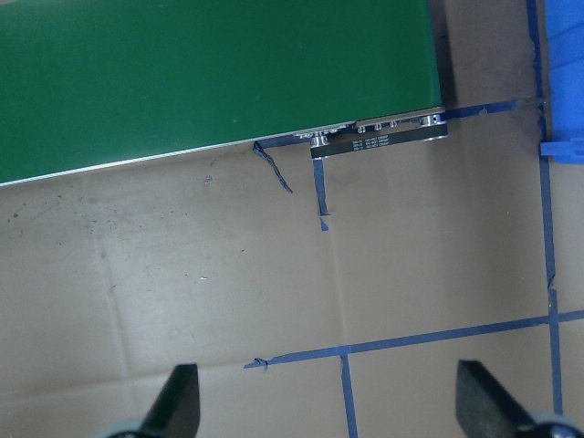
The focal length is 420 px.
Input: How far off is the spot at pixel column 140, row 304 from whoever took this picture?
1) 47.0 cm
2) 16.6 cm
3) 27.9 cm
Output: 1)
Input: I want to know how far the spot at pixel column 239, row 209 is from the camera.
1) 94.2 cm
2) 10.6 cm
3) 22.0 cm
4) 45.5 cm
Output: 4)
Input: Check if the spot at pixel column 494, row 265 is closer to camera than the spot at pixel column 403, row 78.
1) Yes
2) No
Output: 2)
